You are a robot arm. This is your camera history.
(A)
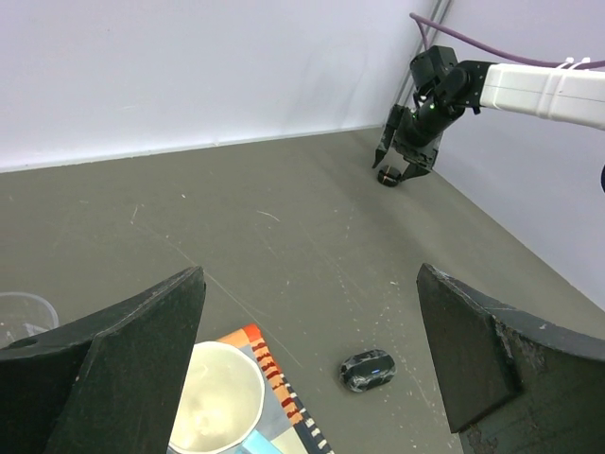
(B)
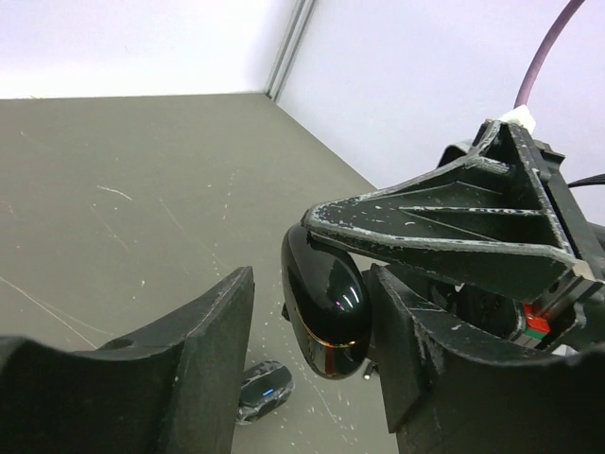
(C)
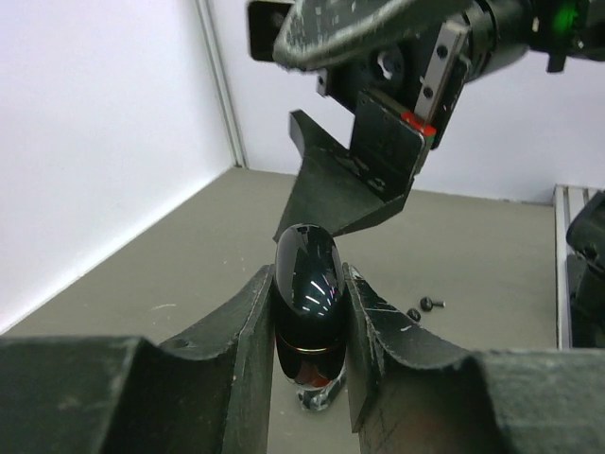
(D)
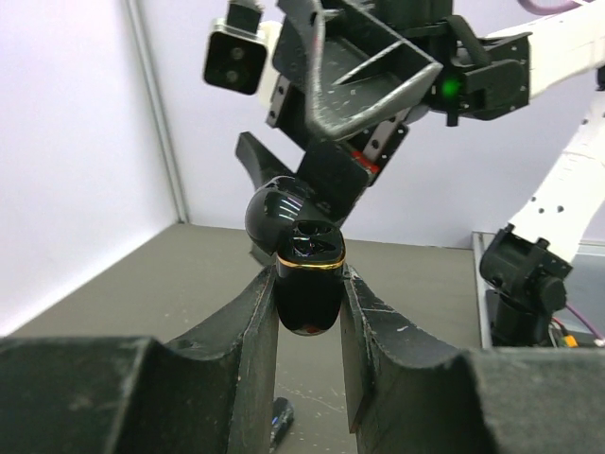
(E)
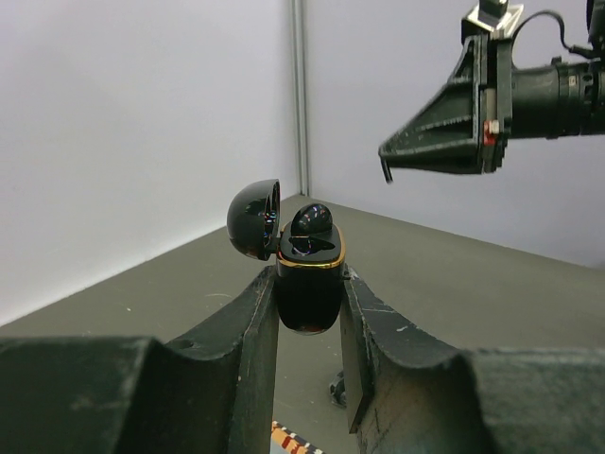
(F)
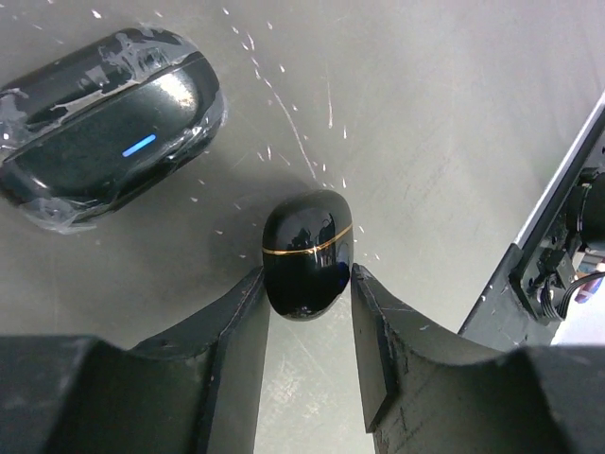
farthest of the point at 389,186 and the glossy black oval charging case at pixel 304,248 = point at 389,186
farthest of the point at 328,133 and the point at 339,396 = point at 339,396
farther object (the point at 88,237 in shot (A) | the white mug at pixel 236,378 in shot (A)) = point at 88,237 in shot (A)
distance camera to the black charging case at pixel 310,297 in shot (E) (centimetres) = 11.6
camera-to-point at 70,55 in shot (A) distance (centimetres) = 50.2
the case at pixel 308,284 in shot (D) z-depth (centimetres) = 11.6
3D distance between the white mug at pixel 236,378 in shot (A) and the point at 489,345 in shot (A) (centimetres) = 24.3
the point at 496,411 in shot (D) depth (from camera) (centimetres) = 3.0
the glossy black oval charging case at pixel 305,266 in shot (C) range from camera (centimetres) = 11.6
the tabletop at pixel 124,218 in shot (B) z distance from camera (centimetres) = 40.8
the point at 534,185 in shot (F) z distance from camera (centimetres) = 27.4
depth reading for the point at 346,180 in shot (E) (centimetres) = 96.9
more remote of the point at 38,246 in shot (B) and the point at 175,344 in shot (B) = point at 38,246 in shot (B)
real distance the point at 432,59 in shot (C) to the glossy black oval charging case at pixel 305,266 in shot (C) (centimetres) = 11.7
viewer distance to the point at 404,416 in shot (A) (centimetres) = 40.6
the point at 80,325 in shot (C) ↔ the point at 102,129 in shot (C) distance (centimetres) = 34.9
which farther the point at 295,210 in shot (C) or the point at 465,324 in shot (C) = point at 465,324 in shot (C)
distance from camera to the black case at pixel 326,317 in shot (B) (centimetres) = 11.2
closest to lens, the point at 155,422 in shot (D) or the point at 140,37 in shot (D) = point at 155,422 in shot (D)
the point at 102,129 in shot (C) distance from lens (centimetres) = 66.4
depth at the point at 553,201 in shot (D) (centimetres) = 41.2
